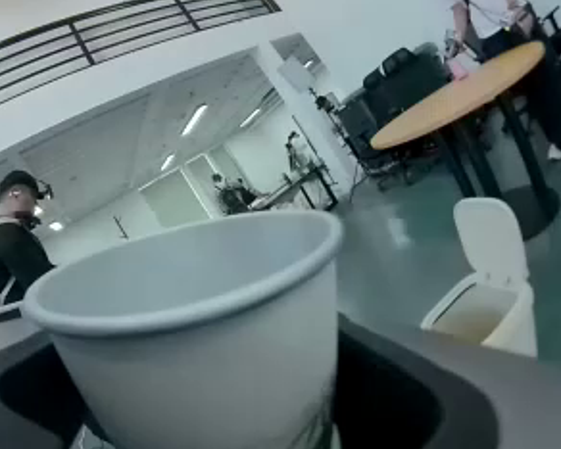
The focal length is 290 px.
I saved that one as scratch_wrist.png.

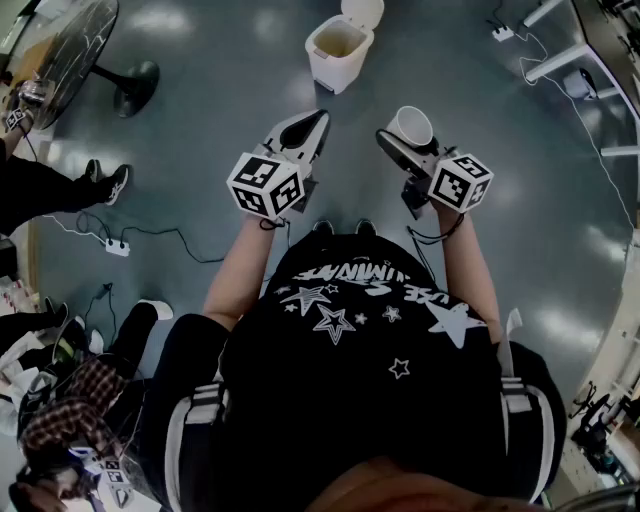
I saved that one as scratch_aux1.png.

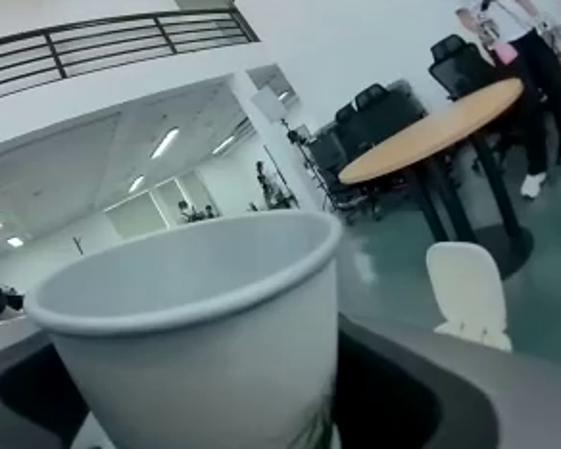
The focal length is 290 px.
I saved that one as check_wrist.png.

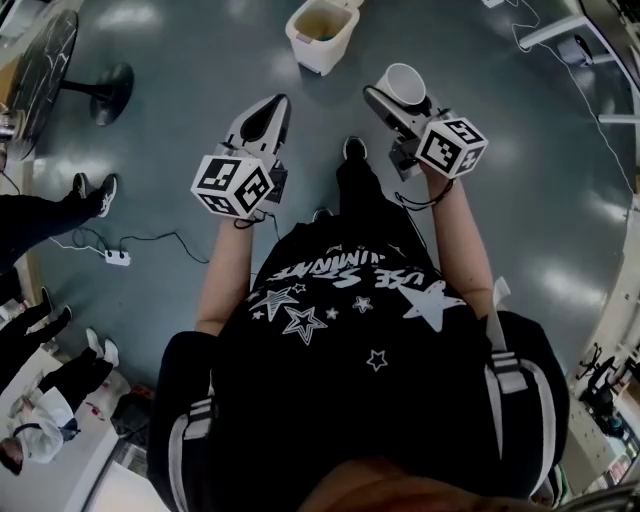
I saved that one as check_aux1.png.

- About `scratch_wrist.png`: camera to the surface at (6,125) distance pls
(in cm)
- Roughly 173 cm from the viewpoint.
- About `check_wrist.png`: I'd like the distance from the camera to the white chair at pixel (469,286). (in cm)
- 62 cm.
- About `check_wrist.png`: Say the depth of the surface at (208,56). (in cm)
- Estimated at 316 cm.
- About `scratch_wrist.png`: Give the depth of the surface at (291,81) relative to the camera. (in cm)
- Estimated at 294 cm.
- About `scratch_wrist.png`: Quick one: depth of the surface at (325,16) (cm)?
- 332 cm, roughly.
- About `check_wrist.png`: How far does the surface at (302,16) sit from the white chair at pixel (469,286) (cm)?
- 387 cm
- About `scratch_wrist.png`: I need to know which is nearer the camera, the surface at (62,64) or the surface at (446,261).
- Closer: the surface at (446,261)
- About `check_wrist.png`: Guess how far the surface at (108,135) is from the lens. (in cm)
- 325 cm, roughly.
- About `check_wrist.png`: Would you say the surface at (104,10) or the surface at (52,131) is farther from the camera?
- The surface at (104,10) is farther.
